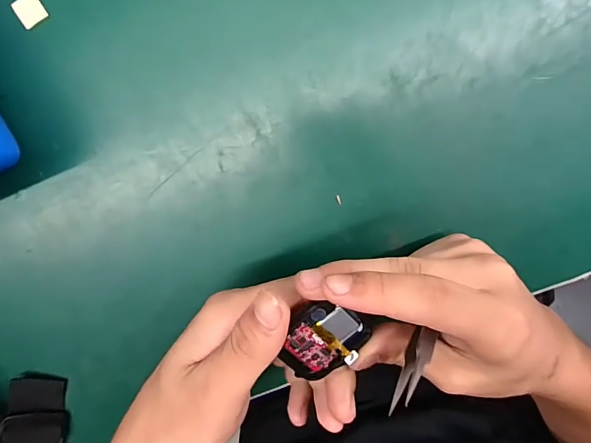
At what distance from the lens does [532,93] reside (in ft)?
0.79

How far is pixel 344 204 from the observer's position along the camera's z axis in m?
0.26

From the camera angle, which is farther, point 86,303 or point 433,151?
point 86,303

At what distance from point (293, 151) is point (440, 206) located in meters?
0.10

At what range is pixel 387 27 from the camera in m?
0.23

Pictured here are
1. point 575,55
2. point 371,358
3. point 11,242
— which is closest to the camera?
point 371,358

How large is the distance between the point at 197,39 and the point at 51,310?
0.20m

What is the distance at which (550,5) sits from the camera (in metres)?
0.23

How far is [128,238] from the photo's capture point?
26.5 cm

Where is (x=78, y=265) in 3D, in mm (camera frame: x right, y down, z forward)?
(-141, 28, 272)

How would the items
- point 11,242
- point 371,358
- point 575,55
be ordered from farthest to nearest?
point 11,242 → point 575,55 → point 371,358

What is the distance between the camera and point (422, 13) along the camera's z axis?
9.16 inches

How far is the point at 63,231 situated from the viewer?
266mm

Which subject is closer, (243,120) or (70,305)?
(243,120)

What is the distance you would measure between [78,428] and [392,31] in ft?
1.11

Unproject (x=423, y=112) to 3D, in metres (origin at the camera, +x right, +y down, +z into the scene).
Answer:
(0.077, -0.066, 0.244)

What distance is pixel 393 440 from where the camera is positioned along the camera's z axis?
369 mm

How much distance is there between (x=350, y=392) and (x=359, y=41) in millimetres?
193

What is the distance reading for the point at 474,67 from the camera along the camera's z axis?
0.24m

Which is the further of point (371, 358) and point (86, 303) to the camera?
point (86, 303)

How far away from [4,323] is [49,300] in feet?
0.11

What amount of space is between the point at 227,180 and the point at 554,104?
0.668ft

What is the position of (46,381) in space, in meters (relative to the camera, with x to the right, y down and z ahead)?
(-0.170, 0.109, 0.290)
